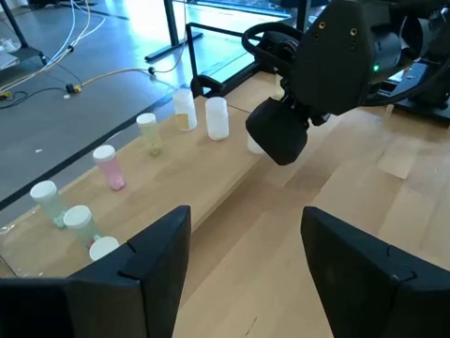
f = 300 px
Is the tool center point of the end effector to the left of the white cap located at (x=79, y=216)?
A) Yes
B) No
Answer:
B) No
Seen in this image, does the pink bottle lie right or left of the gripper?
A) left
B) right
Answer:
A) left
Which way does the pink bottle have to go in the picture to reach the white cap located at (x=79, y=216)? Up or down?
A) down
B) up
Answer:
A) down
